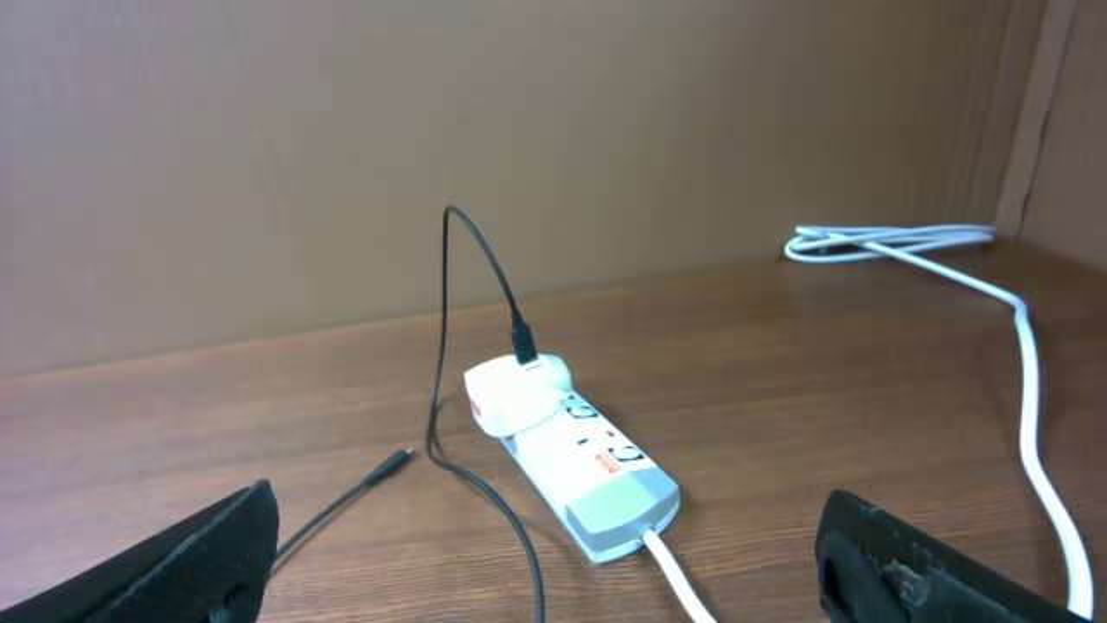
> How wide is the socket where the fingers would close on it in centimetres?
6.5
